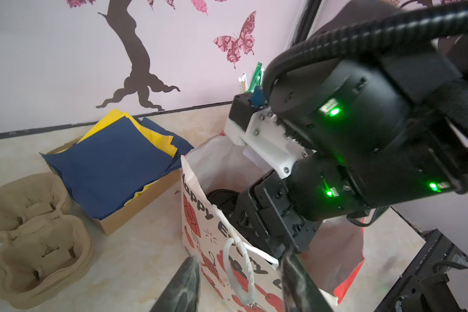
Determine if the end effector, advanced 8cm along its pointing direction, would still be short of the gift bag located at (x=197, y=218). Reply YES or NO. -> YES
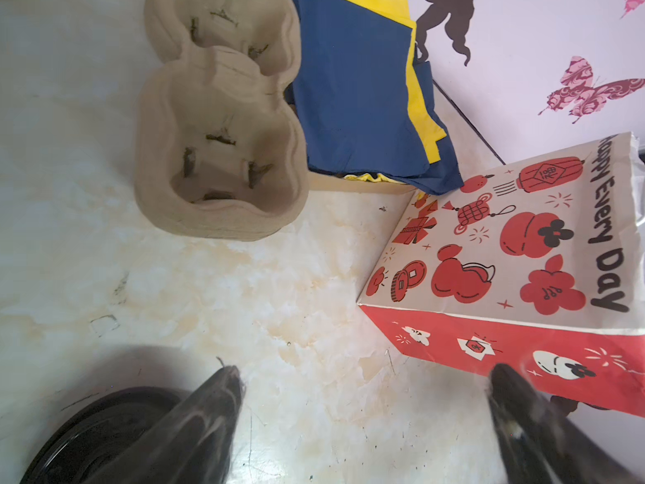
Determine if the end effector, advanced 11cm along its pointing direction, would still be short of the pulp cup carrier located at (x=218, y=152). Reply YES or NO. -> YES
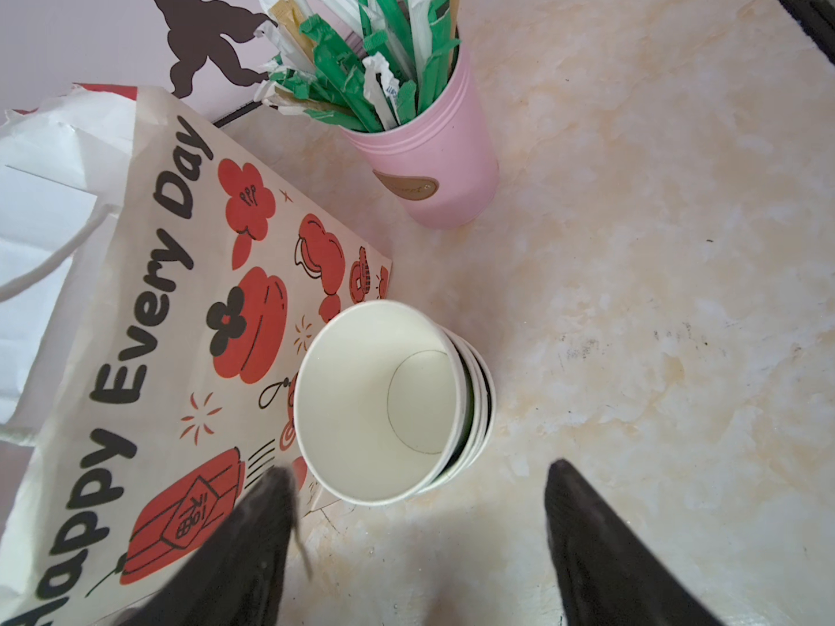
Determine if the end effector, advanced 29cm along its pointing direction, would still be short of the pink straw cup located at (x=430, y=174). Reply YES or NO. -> NO
